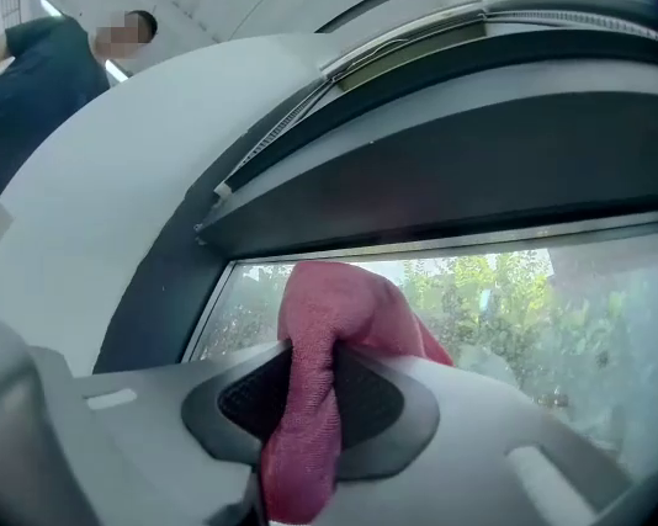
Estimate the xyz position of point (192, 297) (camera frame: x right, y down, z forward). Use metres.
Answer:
(-0.218, 0.058, 0.256)

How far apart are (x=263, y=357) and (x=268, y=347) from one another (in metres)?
0.011

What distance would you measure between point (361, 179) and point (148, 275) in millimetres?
304

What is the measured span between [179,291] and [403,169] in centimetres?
32.5

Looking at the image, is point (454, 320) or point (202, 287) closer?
point (454, 320)

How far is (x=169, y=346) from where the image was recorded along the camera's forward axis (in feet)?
0.717

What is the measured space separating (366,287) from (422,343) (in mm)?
47

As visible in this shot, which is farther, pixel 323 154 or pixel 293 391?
pixel 323 154

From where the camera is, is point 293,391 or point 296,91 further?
point 296,91

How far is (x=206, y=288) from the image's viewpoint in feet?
0.905

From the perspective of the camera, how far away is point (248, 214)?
17.3cm

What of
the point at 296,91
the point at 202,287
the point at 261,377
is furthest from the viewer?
the point at 296,91

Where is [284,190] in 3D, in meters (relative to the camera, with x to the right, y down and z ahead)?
(-0.034, -0.055, 0.131)

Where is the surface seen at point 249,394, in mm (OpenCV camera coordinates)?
(-31, 53, 62)

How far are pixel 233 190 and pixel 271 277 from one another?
0.479 ft

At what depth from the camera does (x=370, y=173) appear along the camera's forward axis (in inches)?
3.94

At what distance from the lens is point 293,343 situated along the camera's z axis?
0.321 ft

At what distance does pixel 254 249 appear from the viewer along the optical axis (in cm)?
23.8

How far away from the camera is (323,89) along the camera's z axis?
523 mm

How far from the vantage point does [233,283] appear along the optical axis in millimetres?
290

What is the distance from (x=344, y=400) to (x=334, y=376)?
0.014m

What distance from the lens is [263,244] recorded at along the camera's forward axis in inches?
8.53

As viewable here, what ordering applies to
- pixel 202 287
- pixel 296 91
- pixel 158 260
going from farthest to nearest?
pixel 296 91, pixel 202 287, pixel 158 260
